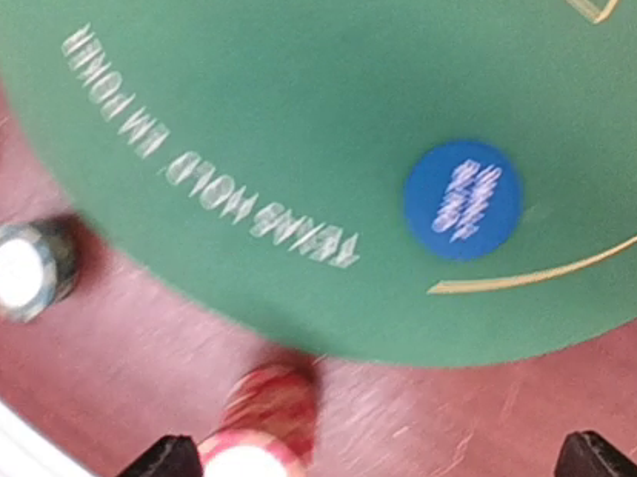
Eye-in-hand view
Question: For a two-finger grasp, how wide is the blue button in millimeters?
Answer: 50

Question: How far does the blue button lie from the point of view of this shot in millimeters?
Answer: 213

